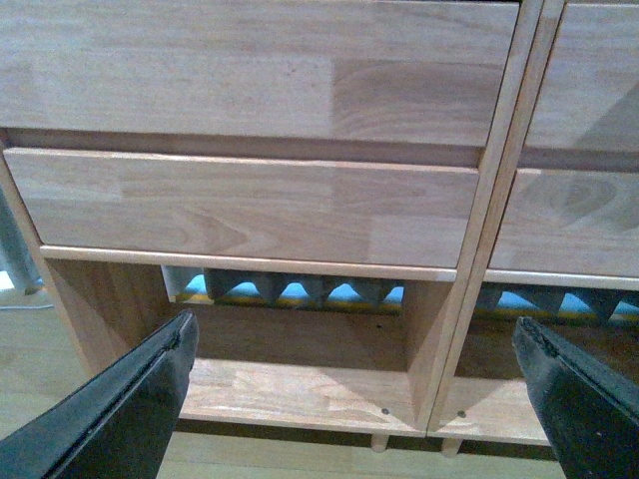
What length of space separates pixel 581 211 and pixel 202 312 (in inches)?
30.31

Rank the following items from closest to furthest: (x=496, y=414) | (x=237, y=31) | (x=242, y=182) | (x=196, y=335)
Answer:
(x=196, y=335) → (x=237, y=31) → (x=242, y=182) → (x=496, y=414)

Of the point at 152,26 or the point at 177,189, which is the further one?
the point at 177,189

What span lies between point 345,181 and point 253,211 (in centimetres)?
11.3

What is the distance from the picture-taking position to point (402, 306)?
34.15 inches

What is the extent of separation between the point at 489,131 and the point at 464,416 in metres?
0.524

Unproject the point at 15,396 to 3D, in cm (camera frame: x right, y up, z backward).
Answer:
(-63.9, -31.9, -83.1)

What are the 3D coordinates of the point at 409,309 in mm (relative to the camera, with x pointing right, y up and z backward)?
(180, -129, -790)

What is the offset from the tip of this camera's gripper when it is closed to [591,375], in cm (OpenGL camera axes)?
(4.4, -0.4, 2.4)

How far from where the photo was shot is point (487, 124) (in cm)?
39.1

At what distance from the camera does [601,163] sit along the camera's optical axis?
41.1 cm

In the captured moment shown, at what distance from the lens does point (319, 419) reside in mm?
691

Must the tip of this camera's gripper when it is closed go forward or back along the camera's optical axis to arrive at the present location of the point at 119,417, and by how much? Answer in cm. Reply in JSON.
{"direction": "back", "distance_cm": 3.3}

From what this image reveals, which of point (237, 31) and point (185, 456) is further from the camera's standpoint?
point (185, 456)

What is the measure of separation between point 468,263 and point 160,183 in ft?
1.229

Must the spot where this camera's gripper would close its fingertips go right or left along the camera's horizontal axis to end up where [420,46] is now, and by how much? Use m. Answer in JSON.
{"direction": "right", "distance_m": 0.083}

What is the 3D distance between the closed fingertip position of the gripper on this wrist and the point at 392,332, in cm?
80.6

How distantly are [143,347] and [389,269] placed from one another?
0.426m

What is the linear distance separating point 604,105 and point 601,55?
0.153ft

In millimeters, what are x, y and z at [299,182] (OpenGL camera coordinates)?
(-22, 69, -437)

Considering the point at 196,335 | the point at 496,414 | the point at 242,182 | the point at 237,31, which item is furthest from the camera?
the point at 496,414

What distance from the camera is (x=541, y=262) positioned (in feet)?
1.566

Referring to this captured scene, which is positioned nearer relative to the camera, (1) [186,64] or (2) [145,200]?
(1) [186,64]

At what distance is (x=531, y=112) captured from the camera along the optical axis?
0.384m

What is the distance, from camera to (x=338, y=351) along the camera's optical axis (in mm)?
825

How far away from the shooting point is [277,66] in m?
0.374

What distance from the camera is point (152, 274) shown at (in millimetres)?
838
